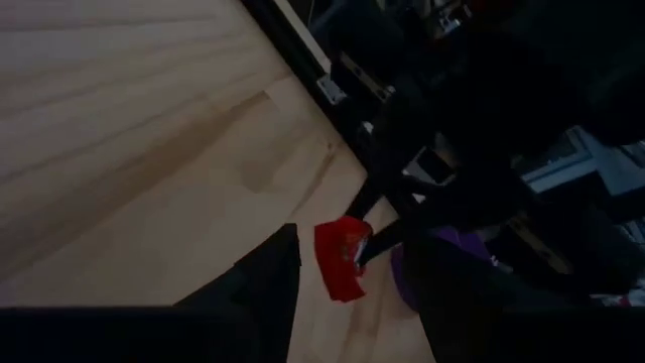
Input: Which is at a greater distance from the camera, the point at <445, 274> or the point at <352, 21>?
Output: the point at <352, 21>
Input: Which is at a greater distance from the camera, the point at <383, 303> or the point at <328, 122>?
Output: the point at <328, 122>
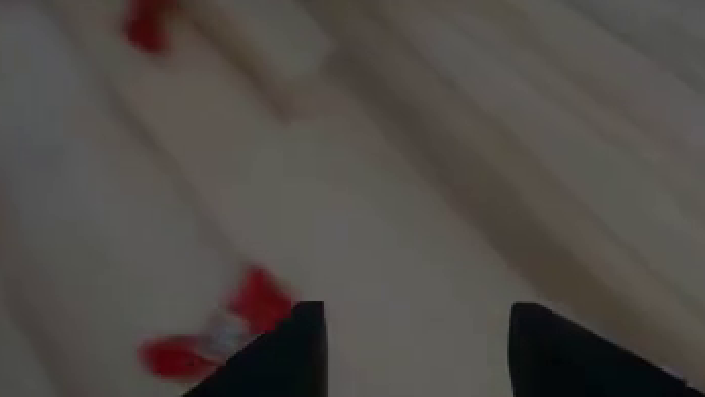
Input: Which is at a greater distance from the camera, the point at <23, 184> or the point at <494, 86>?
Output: the point at <23, 184>
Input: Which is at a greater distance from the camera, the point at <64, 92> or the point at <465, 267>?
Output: the point at <64, 92>
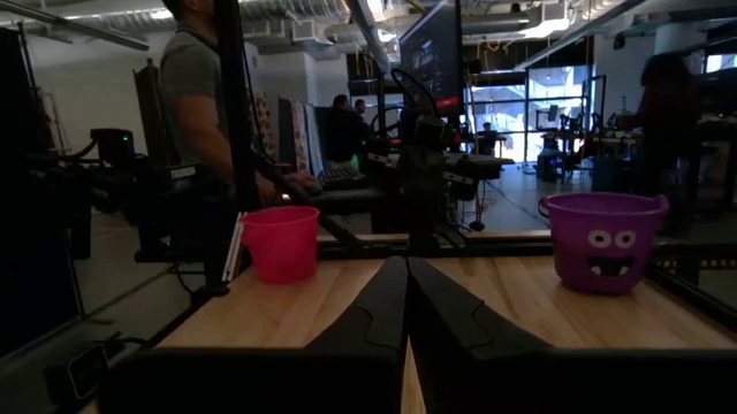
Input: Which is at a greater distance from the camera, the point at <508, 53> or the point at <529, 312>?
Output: the point at <508, 53>
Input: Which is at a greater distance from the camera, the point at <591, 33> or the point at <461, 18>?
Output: the point at <591, 33>
